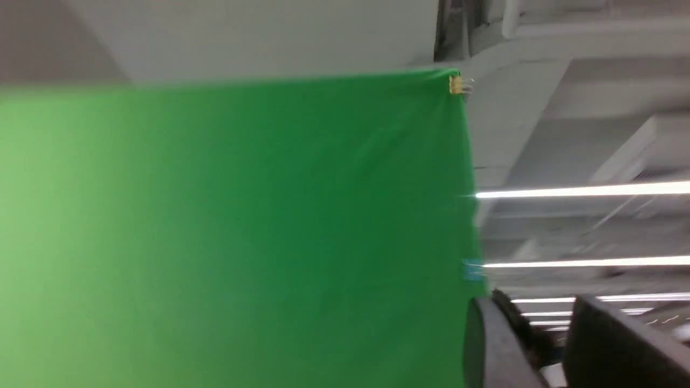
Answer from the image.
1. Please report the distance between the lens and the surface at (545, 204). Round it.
2.7 m
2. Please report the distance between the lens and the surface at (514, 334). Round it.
0.1 m
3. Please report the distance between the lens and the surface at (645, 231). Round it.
3.0 m
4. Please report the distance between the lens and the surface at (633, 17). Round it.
1.4 m
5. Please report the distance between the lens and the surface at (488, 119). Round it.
1.9 m
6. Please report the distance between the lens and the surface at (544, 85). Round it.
1.7 m
